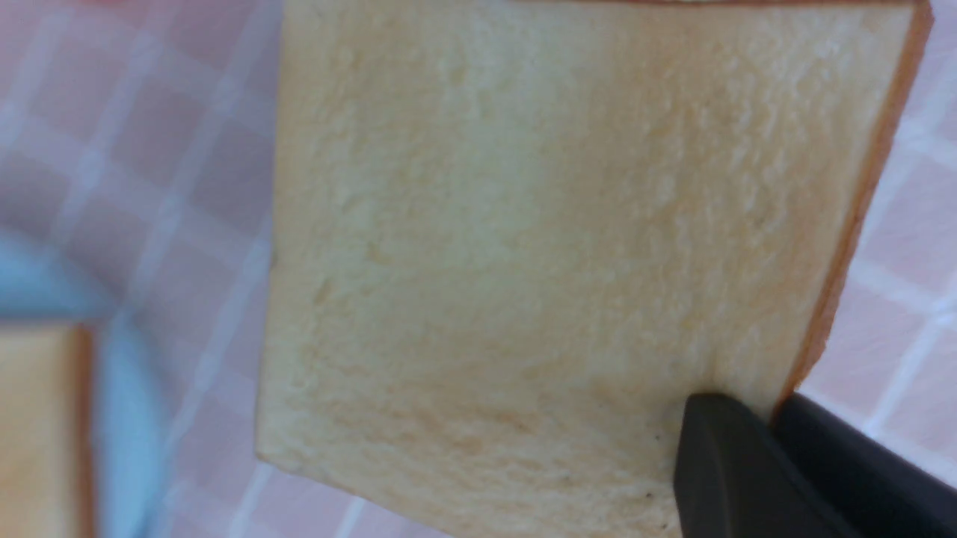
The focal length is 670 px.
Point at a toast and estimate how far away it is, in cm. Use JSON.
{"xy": [568, 225], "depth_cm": 11.5}
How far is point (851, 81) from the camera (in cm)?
9.4
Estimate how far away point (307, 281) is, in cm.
12.1
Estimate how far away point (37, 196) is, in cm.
27.8
